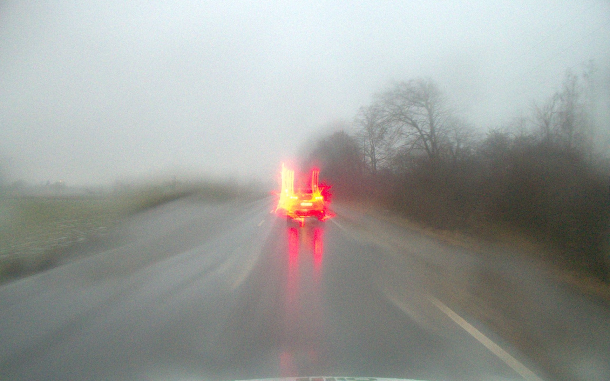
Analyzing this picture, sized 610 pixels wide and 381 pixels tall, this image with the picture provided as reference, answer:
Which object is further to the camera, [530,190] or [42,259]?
[530,190]

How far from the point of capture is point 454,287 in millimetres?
8988

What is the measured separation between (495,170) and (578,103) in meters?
41.0

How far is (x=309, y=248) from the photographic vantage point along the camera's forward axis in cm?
2201

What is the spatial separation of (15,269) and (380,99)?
32.7 m

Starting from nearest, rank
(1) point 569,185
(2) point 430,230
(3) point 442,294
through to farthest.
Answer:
(3) point 442,294, (1) point 569,185, (2) point 430,230

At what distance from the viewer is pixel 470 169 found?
22.3 metres

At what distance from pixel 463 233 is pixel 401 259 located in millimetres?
8272

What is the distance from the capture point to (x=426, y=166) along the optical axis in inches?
1052

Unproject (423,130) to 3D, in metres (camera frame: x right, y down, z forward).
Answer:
(9.16, -4.41, 41.41)

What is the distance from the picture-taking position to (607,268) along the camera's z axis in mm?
10917

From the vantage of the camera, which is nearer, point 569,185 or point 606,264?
point 606,264

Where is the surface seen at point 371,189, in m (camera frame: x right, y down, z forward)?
(5.72, 0.20, 47.99)

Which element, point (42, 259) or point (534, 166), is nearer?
point (42, 259)

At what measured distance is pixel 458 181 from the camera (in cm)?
2271

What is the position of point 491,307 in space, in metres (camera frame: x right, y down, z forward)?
(2.60, 1.63, 7.33)

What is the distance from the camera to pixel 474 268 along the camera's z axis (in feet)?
38.1

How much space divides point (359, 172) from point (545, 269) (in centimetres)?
4628

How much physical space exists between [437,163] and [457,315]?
16791 millimetres

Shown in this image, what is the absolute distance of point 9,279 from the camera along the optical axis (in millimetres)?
10128

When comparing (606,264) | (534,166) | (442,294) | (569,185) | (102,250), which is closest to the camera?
(442,294)

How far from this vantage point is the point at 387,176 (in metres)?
37.8

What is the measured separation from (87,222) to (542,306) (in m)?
37.9
